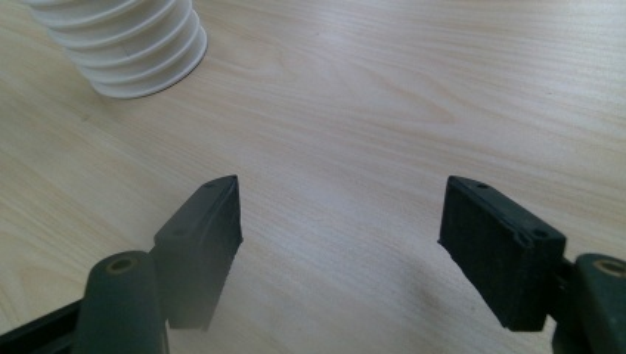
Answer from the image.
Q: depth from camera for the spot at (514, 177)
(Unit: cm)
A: 14.4 centimetres or so.
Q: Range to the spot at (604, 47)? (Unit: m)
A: 0.180 metres or so.
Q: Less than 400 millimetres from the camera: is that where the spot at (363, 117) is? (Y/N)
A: Y
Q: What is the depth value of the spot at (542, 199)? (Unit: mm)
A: I'd estimate 137 millimetres.
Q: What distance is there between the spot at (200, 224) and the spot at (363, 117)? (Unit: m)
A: 0.123 metres
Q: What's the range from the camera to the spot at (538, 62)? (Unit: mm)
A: Approximately 180 millimetres.
